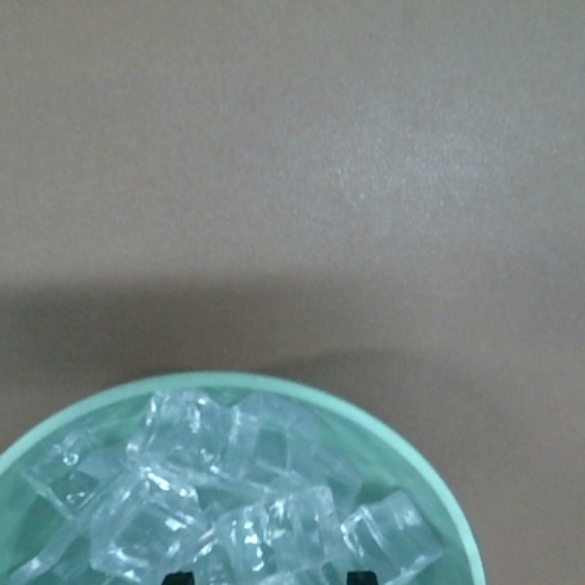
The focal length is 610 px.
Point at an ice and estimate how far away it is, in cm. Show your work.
Location: (390, 540)
Opposite edges: (366, 507), (413, 576)
Apparent span = √((413 − 366)² + (576 − 507)²) = 83 px
Actual span ≈ 2.3 cm
Depth = focal length × actual span ÷ apparent span = 610 × 2.3 ÷ 83 = 16.9 cm
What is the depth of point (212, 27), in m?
0.17
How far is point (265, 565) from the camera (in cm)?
16.8
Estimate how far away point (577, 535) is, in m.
0.20
